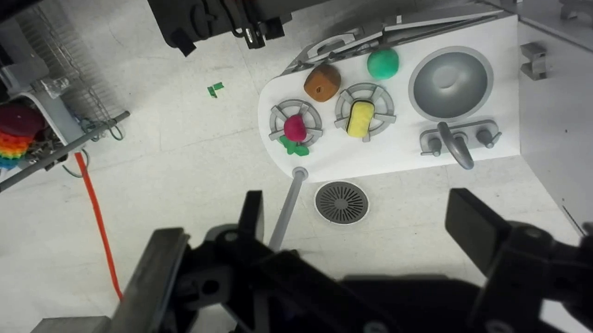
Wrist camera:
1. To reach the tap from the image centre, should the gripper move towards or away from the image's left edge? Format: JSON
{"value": "away from"}
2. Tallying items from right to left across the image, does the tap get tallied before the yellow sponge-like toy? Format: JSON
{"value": "yes"}
